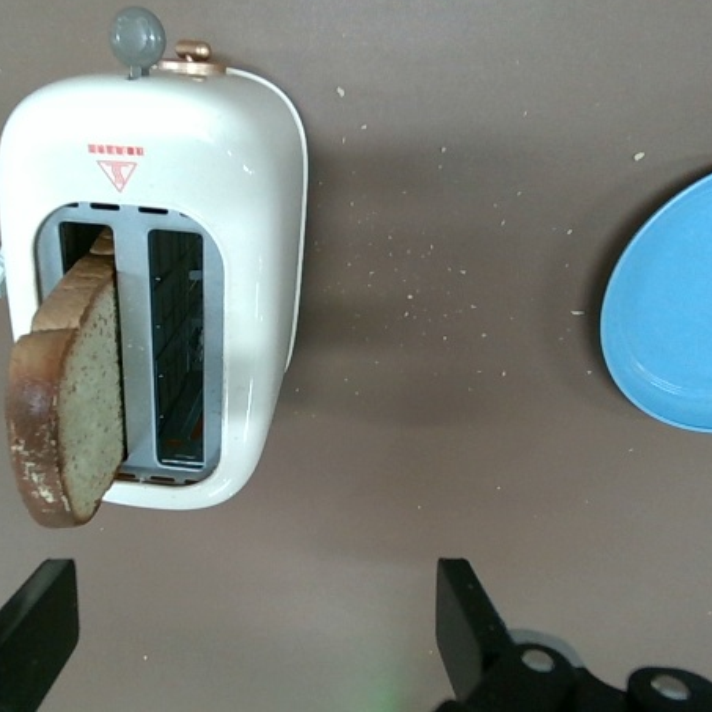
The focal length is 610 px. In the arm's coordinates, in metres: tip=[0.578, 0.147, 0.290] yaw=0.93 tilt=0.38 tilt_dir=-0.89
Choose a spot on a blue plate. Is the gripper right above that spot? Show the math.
Blue plate: pixel (698, 304)
Going straight down, the gripper lands at: (322, 245)
Error right in the image ≈ 0.262 m
Error up in the image ≈ -0.037 m
Image right, in the arm's axes = (cos(yaw), sin(yaw)) = (cos(0.93), sin(0.93)) = (0.598, 0.802)
Image up, in the arm's axes = (-sin(yaw), cos(yaw)) = (-0.802, 0.598)
Move = error right × image right + error up × image up = 0.262 × (0.598, 0.802) + (-0.037) × (-0.802, 0.598) = (0.186, 0.188) m
New position = tip + move = (0.578, 0.147) + (0.186, 0.188) = (0.764, 0.335) m
Distance to move = √(0.186² + 0.188²) = 0.264 m
Lined up (within 0.02 m)? 0.264 ≥ 0.02, so no
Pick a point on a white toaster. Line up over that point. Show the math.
White toaster: pixel (178, 154)
Going straight down, the gripper lands at: (322, 245)
Error right in the image ≈ -0.051 m
Error up in the image ≈ 0.087 m
Image right, in the arm's axes = (cos(yaw), sin(yaw)) = (cos(0.93), sin(0.93)) = (0.598, 0.802)
Image up, in the arm's axes = (-sin(yaw), cos(yaw)) = (-0.802, 0.598)
Move = error right × image right + error up × image up = -0.051 × (0.598, 0.802) + 0.087 × (-0.802, 0.598) = (-0.100, 0.011) m
New position = tip + move = (0.578, 0.147) + (-0.100, 0.011) = (0.478, 0.158) m
Distance to move = √((-0.100)² + 0.011²) = 0.101 m
Already lined up (within 0.02 m)? 0.101 ≥ 0.02, so no
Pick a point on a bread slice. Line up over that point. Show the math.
Bread slice: pixel (63, 390)
Going straight down, the gripper lands at: (322, 245)
Error right in the image ≈ -0.086 m
Error up in the image ≈ 0.010 m (measured parallel to the ground, though from here the point appears below the landing spot)
Image right, in the arm's axes = (cos(yaw), sin(yaw)) = (cos(0.93), sin(0.93)) = (0.598, 0.802)
Image up, in the arm's axes = (-sin(yaw), cos(yaw)) = (-0.802, 0.598)
Move = error right × image right + error up × image up = -0.086 × (0.598, 0.802) + 0.010 × (-0.802, 0.598) = (-0.059, -0.063) m
New position = tip + move = (0.578, 0.147) + (-0.059, -0.063) = (0.519, 0.084) m
Distance to move = √((-0.059)² + (-0.063)²) = 0.086 m
Already lined up (within 0.02 m)? 0.086 ≥ 0.02, so no
